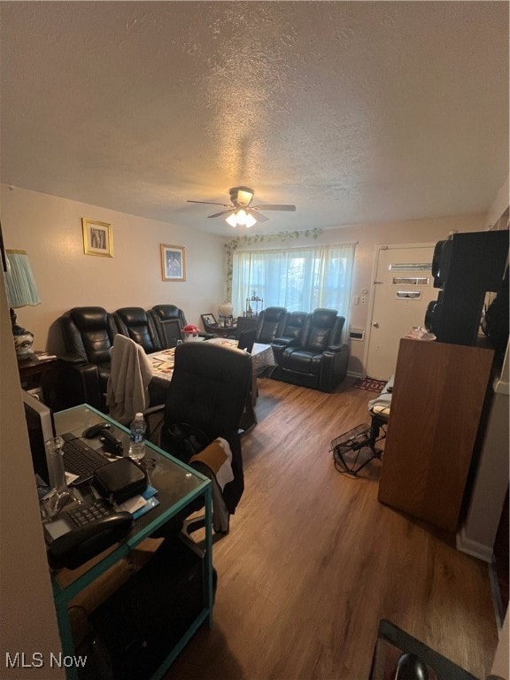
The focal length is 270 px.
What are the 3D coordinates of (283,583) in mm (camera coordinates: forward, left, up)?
(1378, -148, -1247)

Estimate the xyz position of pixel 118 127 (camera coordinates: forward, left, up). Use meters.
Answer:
(1.66, 0.85, 1.32)

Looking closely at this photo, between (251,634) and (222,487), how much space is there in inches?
23.5

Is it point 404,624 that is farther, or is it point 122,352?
point 122,352

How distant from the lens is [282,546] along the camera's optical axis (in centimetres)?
157

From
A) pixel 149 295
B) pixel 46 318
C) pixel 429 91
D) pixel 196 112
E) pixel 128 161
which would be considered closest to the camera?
pixel 429 91

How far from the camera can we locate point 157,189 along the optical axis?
2820 mm

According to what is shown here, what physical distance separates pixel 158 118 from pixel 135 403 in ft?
6.39

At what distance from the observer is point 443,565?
4.87 ft

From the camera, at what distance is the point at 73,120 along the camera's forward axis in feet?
5.28

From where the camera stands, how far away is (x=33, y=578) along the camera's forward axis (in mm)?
588

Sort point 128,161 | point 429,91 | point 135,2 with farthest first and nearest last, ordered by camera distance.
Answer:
1. point 128,161
2. point 429,91
3. point 135,2

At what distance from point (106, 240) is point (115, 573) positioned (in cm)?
368

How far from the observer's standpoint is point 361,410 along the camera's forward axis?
3.30 m

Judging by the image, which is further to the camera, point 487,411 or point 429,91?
point 487,411

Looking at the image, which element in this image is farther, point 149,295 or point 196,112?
point 149,295

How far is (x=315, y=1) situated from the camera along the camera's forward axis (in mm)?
884

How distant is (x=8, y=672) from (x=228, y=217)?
9.68 ft

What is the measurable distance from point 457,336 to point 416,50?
1360 millimetres

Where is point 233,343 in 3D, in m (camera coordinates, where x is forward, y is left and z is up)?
(3.26, 0.26, -0.04)

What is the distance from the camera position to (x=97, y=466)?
1.13 metres

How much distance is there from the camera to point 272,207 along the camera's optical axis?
8.43 ft

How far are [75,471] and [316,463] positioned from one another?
1819 millimetres
